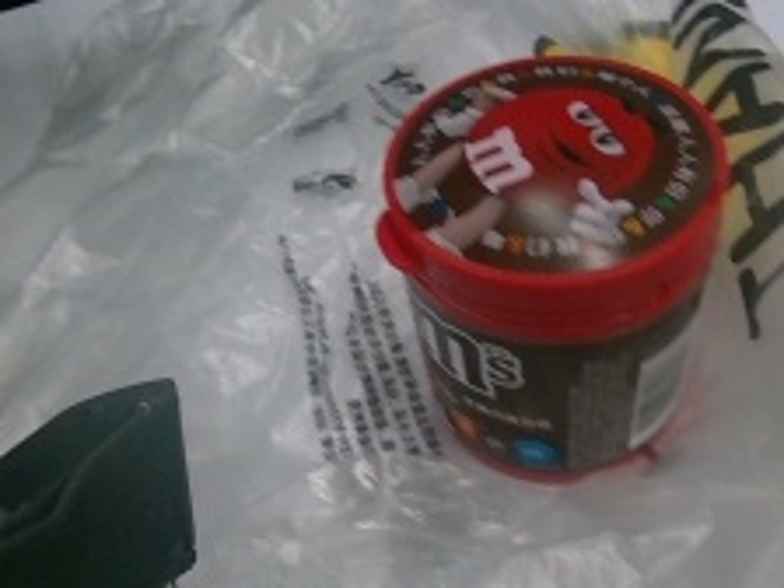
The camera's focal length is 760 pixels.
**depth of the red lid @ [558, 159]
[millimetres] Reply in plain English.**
The depth of the red lid @ [558, 159] is 136 mm.

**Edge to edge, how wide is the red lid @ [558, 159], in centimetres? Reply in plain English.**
A gripper closing on the red lid @ [558, 159] needs an opening of about 6 cm.

